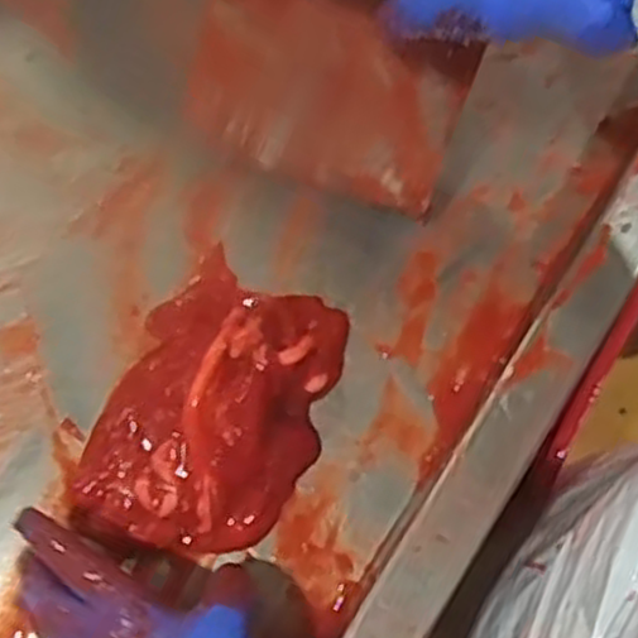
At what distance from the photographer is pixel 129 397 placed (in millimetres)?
543

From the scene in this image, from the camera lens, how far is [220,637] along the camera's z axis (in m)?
0.424

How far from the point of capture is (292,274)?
57.6cm

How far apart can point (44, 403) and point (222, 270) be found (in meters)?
0.134

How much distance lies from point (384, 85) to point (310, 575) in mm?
278

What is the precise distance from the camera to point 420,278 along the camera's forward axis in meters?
0.581

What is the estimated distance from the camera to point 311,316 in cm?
55.9

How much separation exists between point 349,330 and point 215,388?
98 millimetres

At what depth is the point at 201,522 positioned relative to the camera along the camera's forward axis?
1.705ft

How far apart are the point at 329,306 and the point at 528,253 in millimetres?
129

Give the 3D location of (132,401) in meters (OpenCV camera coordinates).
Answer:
(-0.109, 0.049, 0.541)

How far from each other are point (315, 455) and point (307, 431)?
0.015 metres

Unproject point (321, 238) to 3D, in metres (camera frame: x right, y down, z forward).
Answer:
(0.001, -0.047, 0.580)

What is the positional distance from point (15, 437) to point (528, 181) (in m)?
0.353

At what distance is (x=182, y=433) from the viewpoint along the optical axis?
1.685ft

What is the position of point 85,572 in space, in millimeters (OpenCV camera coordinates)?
(-119, 130, 460)

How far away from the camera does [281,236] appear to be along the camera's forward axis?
583 mm

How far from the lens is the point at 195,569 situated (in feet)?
1.715
